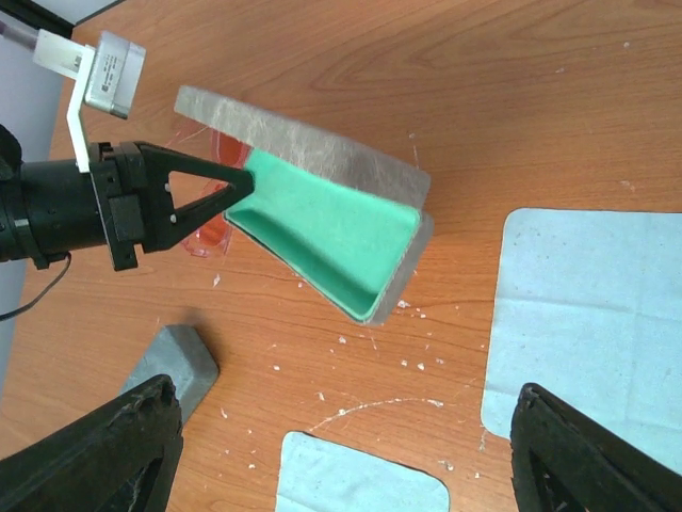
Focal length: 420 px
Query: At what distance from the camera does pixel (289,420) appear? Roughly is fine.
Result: 33cm.
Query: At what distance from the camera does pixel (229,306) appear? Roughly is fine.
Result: 39cm.
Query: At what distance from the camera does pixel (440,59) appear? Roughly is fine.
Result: 31cm.
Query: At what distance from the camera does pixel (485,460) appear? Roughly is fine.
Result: 25cm.
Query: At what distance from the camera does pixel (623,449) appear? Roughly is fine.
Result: 6cm.
